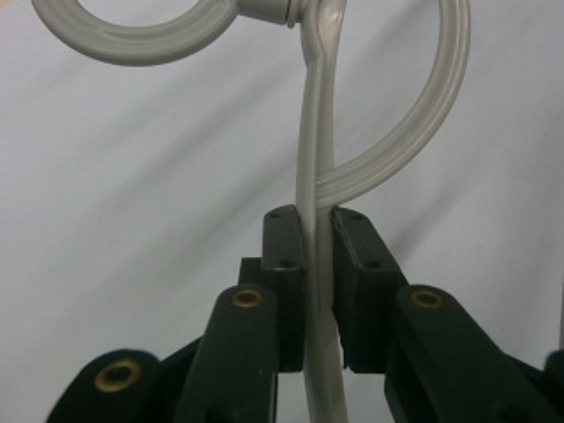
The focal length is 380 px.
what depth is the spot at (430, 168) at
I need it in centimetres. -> Looking through the camera, the spot at (430, 168) is about 20.6 centimetres away.
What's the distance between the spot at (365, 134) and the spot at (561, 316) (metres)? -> From the spot at (365, 134) to the spot at (561, 316) it is 0.130 metres.
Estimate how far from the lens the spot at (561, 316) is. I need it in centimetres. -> From where the picture was taken, the spot at (561, 316) is about 17.7 centimetres away.
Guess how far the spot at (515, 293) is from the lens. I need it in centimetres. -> In camera coordinates, the spot at (515, 293) has a depth of 18.1 centimetres.
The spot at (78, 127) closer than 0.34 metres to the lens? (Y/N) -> Y
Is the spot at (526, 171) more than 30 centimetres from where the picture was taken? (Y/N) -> N
